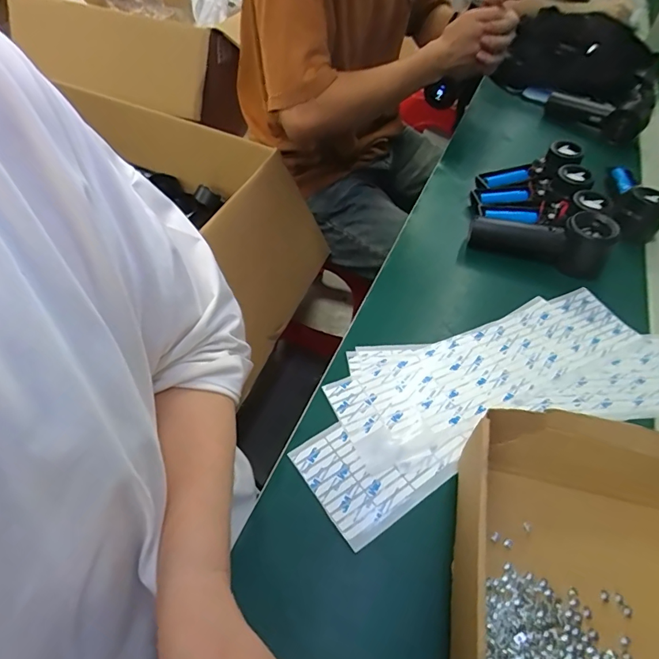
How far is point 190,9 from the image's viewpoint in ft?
4.498

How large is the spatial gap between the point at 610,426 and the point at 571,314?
18.7 centimetres

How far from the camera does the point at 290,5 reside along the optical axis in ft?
2.027

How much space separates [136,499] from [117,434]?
39 millimetres

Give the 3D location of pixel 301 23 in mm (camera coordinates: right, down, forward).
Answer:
(-39, -423, 621)

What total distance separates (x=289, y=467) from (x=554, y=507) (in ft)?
0.706

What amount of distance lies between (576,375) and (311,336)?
0.877 m

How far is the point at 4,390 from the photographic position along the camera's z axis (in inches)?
7.35

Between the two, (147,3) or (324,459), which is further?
(147,3)

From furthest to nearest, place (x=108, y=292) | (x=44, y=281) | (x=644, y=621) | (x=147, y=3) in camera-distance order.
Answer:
1. (x=147, y=3)
2. (x=644, y=621)
3. (x=108, y=292)
4. (x=44, y=281)

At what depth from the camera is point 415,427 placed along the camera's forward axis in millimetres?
399

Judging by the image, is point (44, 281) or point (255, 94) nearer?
point (44, 281)

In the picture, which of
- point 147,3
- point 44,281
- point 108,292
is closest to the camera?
point 44,281

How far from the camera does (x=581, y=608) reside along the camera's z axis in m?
0.316

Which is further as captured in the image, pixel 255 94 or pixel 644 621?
pixel 255 94

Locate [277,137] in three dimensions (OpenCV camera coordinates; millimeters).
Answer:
(-104, -382, 898)

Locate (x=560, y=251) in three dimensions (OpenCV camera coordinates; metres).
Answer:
(0.275, -0.093, 0.537)

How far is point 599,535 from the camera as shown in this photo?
1.160ft

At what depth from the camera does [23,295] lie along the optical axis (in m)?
0.199

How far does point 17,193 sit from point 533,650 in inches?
15.62

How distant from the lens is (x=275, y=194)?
2.665 ft

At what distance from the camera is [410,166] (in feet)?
3.579

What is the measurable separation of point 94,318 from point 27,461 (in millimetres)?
74
